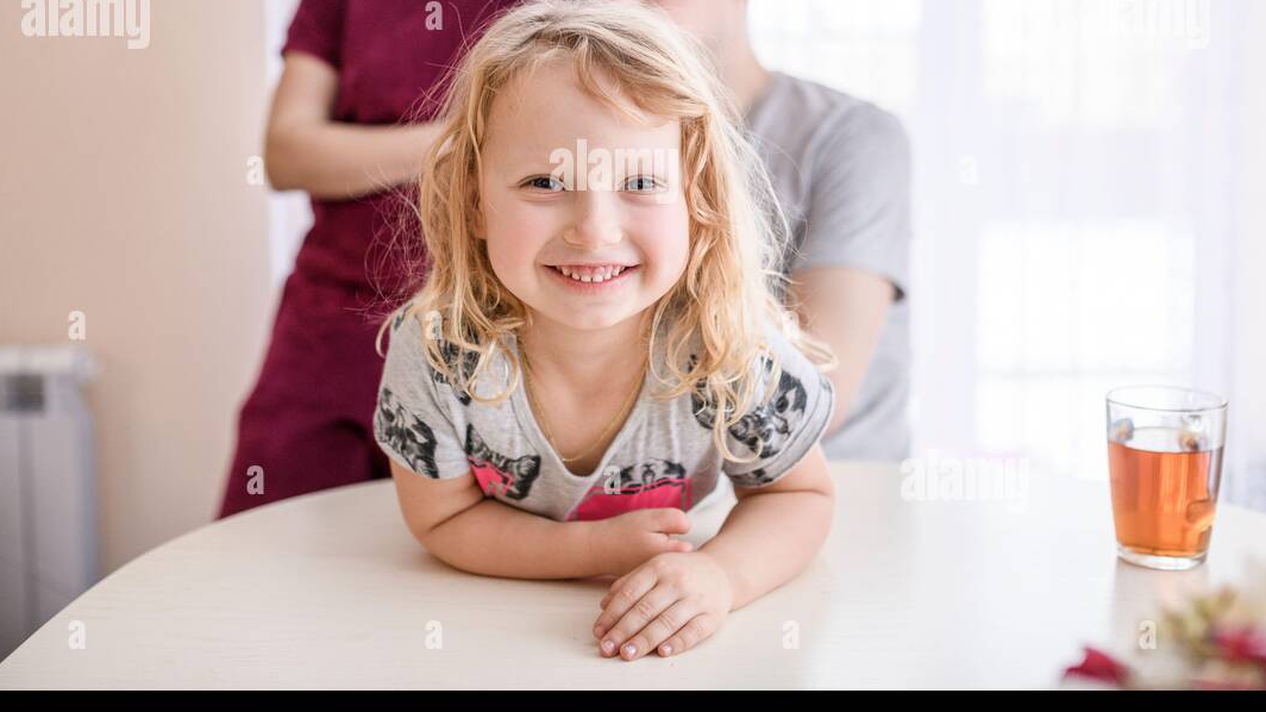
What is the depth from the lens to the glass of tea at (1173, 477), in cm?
84.0
